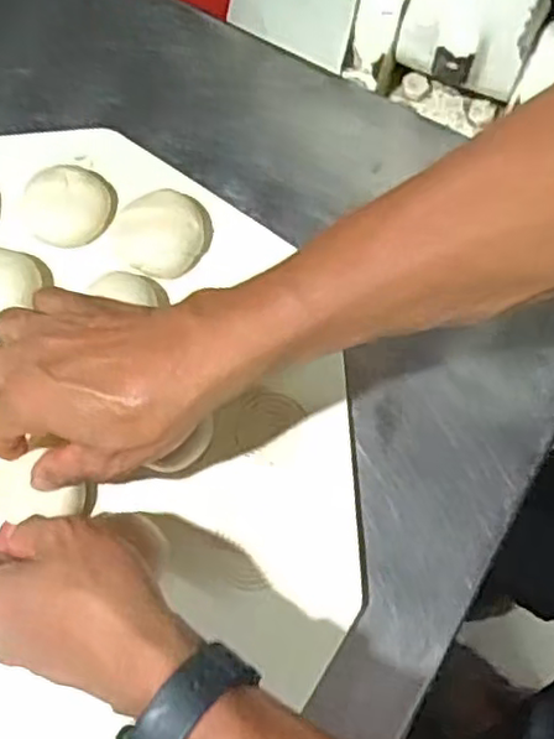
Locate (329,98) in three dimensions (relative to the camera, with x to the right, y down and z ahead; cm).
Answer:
(3.6, -18.2, 54.0)

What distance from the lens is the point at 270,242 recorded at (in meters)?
0.494

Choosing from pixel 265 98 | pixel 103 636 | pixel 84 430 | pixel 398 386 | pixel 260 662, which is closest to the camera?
pixel 103 636

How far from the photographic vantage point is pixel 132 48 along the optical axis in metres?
0.552

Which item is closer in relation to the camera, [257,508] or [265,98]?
[257,508]

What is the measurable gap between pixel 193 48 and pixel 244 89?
0.050m

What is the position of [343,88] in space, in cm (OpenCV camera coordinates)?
(4.5, -19.0, 54.4)

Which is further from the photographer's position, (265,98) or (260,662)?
(265,98)

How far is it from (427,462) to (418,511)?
0.097ft

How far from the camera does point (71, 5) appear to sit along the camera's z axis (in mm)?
555

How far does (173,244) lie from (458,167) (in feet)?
0.672

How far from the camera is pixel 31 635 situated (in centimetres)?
32.9

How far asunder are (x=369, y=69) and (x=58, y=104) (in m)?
0.209

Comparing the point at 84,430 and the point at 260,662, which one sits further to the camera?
the point at 260,662

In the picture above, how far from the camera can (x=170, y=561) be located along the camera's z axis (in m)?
0.419

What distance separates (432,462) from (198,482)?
0.446 feet

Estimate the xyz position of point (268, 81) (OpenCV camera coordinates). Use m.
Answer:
(-0.006, -0.197, 0.547)

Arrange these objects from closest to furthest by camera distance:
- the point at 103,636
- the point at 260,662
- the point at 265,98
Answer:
1. the point at 103,636
2. the point at 260,662
3. the point at 265,98

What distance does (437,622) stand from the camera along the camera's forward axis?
1.384 ft

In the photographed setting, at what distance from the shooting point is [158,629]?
1.027 feet

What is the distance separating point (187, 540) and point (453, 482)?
0.157 meters

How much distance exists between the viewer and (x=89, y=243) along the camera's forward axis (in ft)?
1.601

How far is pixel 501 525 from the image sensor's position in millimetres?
443
